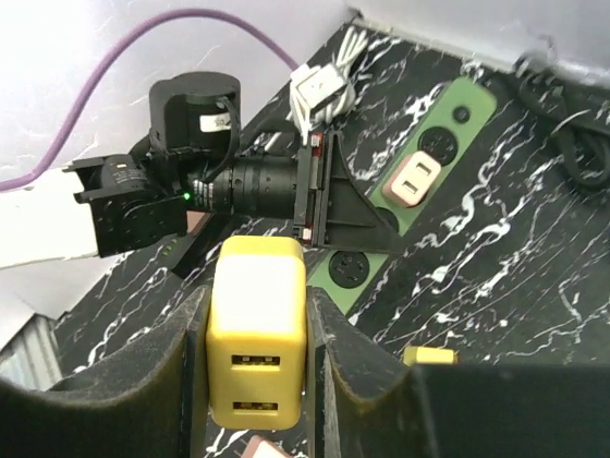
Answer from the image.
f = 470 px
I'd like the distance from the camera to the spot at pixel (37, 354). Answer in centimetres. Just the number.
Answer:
72.6
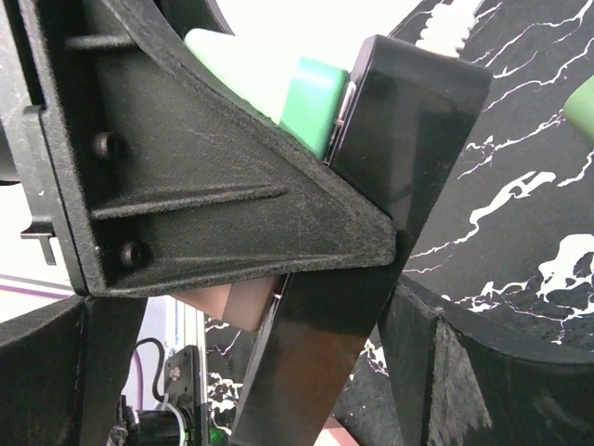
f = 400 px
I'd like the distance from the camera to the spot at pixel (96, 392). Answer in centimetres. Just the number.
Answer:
10.5
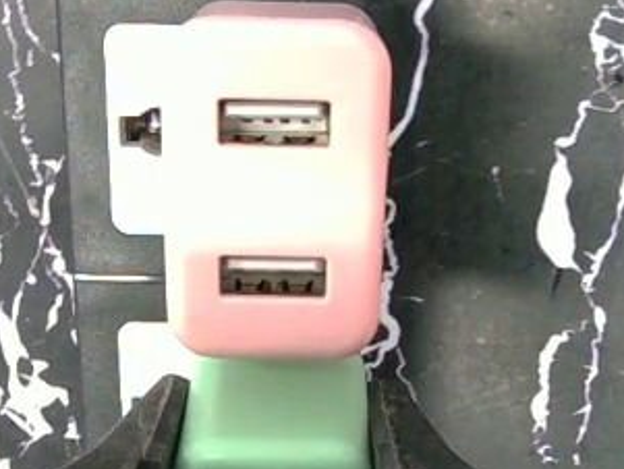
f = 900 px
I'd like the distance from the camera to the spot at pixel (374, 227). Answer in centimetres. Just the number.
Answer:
10.3
